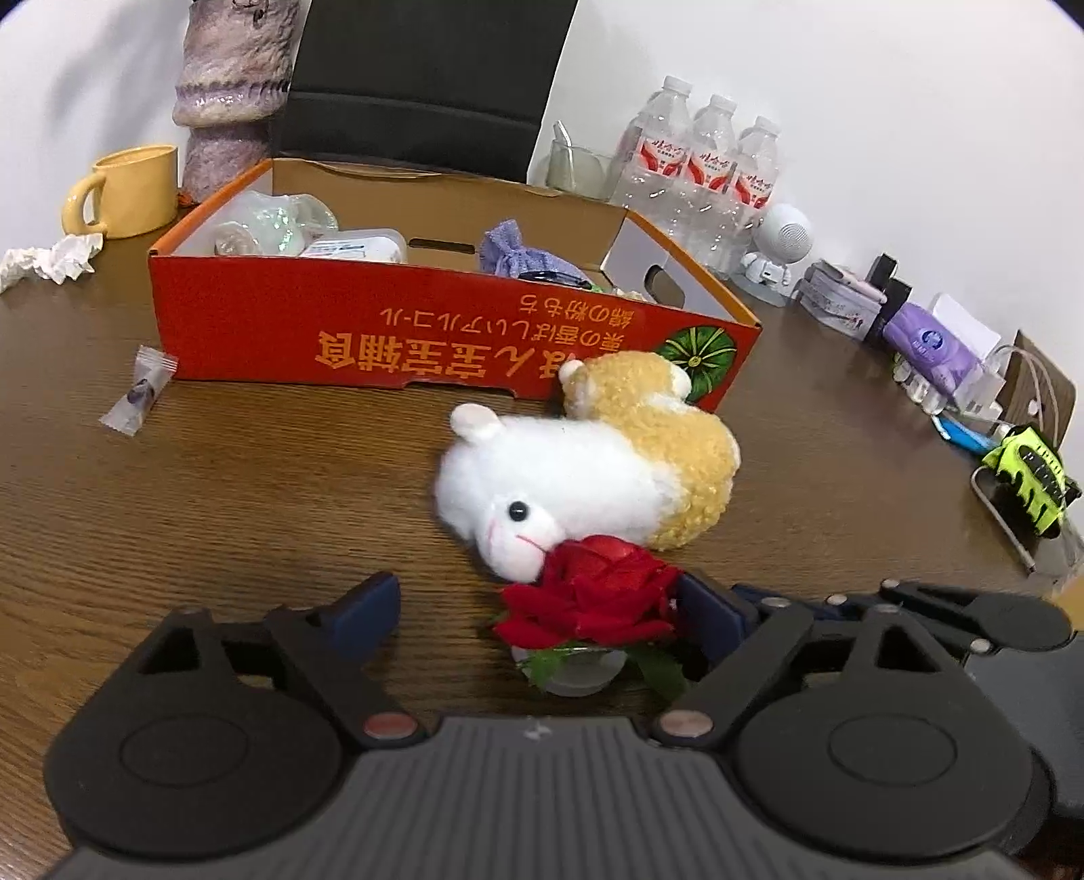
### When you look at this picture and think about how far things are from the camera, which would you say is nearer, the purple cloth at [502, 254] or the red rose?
the red rose

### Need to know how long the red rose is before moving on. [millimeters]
49 mm

